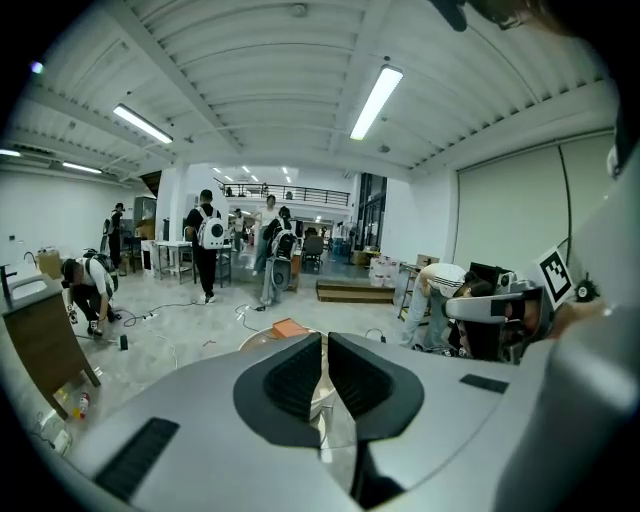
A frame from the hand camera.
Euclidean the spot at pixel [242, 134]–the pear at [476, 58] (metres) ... no pear visible
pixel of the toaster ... no toaster in this image
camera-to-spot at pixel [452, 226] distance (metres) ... 2.1
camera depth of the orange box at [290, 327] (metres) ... 0.9
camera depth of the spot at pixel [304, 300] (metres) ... 2.6
